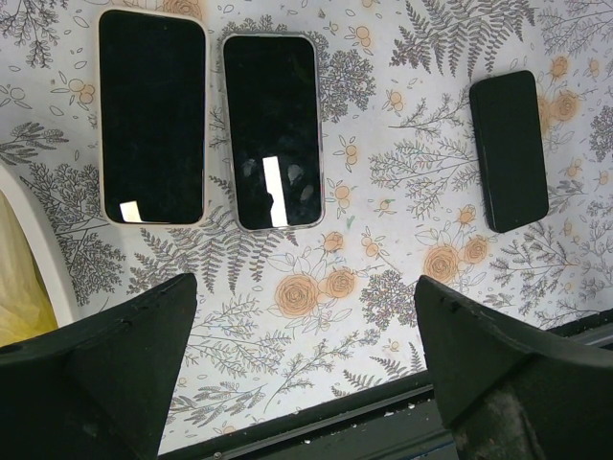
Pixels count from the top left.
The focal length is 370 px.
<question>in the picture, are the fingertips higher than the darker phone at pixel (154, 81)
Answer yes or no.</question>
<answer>no</answer>
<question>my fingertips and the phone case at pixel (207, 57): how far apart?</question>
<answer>20.1 centimeters</answer>
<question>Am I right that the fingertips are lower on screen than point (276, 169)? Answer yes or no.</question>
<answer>yes</answer>
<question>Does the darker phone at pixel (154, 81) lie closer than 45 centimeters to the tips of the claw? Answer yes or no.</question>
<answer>yes</answer>
